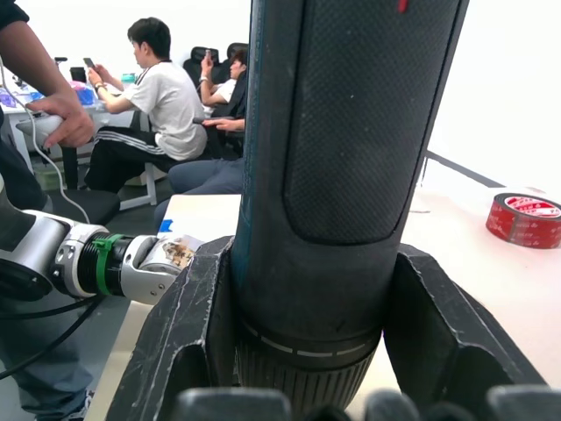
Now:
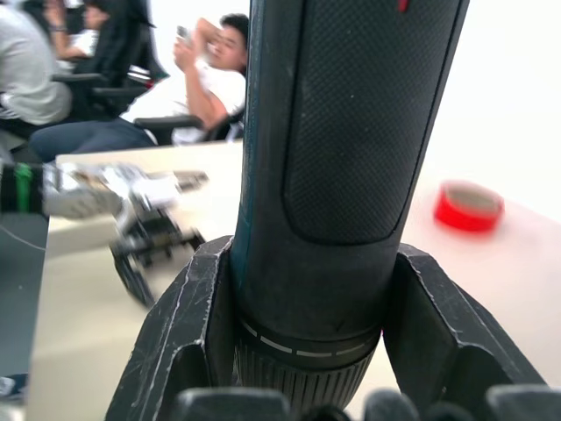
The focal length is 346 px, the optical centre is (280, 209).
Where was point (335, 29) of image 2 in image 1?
on the gripper
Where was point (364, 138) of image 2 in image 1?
on the gripper
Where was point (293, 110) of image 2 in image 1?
on the gripper
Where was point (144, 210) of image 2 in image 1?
hidden
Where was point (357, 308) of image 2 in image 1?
on the gripper
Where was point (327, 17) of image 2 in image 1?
on the gripper
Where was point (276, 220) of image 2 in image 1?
on the gripper
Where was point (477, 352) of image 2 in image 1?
on the gripper
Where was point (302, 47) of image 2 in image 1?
on the gripper
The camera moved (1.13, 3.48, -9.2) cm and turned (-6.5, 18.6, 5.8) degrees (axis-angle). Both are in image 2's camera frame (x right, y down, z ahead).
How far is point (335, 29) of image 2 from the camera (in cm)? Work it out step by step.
Same point in image 1: it moves with the camera, so can't triangulate
Estimated depth ≈ 5.0 cm
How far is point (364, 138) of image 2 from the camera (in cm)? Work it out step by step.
Same point in image 1: it moves with the camera, so can't triangulate
Estimated depth ≈ 5.6 cm
